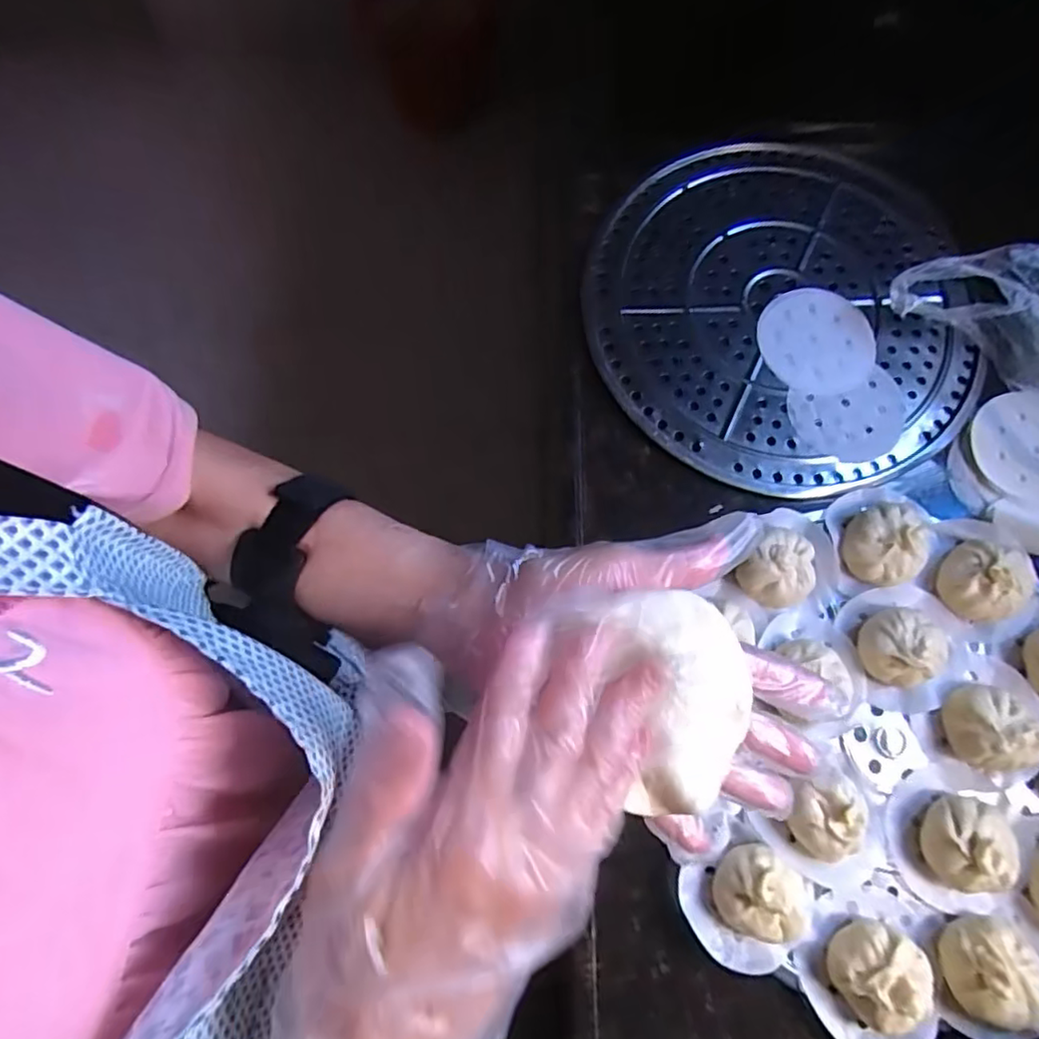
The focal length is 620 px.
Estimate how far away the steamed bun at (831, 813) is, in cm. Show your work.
Edge pixels: (837, 774), (836, 862)
Physical size ≈ 6.1 cm
Apparent size = √((837 - 836)² + (862 - 774)²) = 88 px
Distance = focal length · physical size / apparent size = 620 · 6.1 / 88 = 43.0 cm
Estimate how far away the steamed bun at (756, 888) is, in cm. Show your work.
Edge pixels: (761, 843), (761, 941)
Physical size ≈ 6.6 cm
Apparent size = 941 - 843 = 98 px
Distance = focal length · physical size / apparent size = 620 · 6.6 / 98 = 41.8 cm
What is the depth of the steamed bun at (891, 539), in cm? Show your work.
Edge pixels: (839, 544), (932, 544)
Physical size ≈ 7.1 cm
Apparent size = 932 - 839 = 93 px
Distance = focal length · physical size / apparent size = 620 · 7.1 / 93 = 47.3 cm
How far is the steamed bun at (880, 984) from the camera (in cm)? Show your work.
Edge pixels: (879, 920), (880, 1034)
Physical size ≈ 7.4 cm
Apparent size = √((880 - 879)² + (1034 - 920)²) = 114 px
Distance = focal length · physical size / apparent size = 620 · 7.4 / 114 = 40.2 cm
